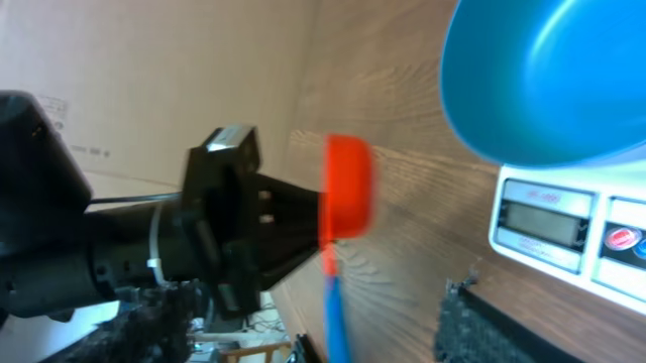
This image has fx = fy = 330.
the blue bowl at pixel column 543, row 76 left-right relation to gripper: right
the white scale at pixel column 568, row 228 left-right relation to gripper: right
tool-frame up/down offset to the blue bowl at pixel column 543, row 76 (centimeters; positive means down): -4.3
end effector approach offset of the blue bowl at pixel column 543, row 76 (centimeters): 16.7
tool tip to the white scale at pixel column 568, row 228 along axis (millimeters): 115
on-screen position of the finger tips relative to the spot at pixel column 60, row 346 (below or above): above
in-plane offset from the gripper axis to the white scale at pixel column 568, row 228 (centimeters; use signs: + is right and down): 16.7, 4.9
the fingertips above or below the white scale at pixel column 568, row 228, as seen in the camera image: below
